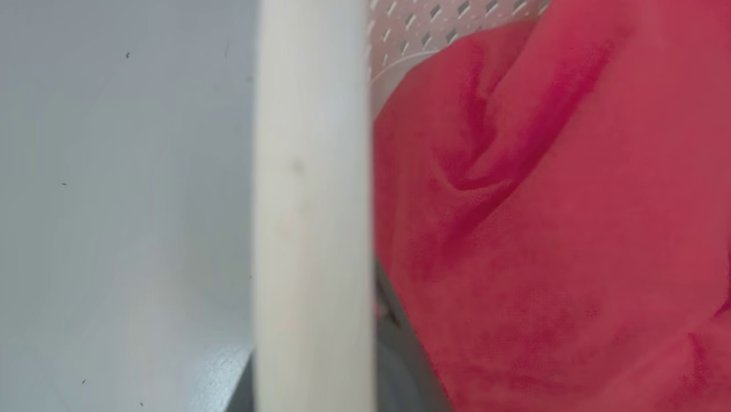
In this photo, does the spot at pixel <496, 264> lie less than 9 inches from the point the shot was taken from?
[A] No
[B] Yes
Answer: [B] Yes
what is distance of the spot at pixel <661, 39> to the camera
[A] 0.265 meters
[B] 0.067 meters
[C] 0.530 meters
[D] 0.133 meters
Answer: [D] 0.133 meters
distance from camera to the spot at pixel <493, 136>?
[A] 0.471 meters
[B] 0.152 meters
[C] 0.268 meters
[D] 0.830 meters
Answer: [B] 0.152 meters
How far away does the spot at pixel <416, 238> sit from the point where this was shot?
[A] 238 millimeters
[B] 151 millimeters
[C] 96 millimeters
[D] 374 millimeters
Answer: [B] 151 millimeters
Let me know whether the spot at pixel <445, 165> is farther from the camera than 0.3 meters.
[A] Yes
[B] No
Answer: [B] No
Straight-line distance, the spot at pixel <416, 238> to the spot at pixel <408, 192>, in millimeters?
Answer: 16 millimeters
